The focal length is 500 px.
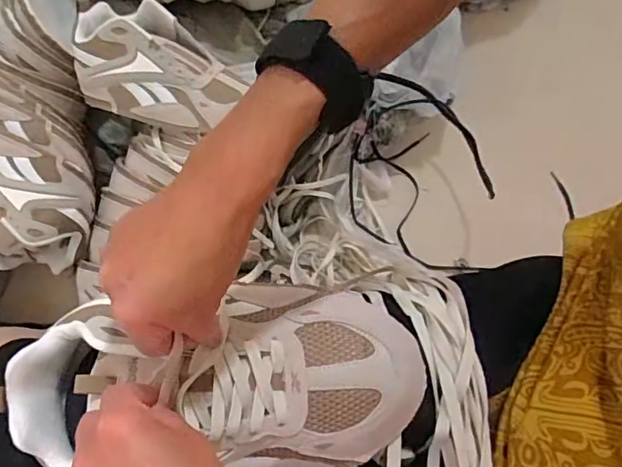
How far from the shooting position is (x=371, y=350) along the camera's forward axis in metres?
0.317

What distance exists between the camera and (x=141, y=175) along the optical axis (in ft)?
1.951

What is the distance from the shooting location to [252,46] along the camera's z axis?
74.1 centimetres

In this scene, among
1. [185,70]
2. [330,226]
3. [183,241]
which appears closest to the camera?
[183,241]

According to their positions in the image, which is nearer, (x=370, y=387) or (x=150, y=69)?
(x=370, y=387)

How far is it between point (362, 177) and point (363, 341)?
0.465 meters

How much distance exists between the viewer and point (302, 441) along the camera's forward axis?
1.003ft

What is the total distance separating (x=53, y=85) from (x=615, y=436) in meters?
0.638

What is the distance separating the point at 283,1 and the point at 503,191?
46.5cm

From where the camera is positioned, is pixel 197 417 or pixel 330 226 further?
pixel 330 226

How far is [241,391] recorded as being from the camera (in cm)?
29.6

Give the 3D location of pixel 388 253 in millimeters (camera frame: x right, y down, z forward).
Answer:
(103, 29, 725)

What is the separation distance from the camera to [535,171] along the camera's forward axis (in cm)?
90.9

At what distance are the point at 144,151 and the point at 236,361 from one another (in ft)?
1.270

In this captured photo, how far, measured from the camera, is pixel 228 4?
73.0cm

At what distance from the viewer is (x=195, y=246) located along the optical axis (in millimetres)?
233

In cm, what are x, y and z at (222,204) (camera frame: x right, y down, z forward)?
(-4.2, -1.3, 23.2)

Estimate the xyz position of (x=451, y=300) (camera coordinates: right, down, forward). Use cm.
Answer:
(9.6, 4.8, 36.6)

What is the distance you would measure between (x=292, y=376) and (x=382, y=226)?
0.489 m

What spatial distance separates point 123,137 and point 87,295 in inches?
9.78

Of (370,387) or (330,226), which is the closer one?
(370,387)

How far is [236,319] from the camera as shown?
1.071 feet

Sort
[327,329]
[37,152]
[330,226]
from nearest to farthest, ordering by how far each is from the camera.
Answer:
[327,329] < [37,152] < [330,226]
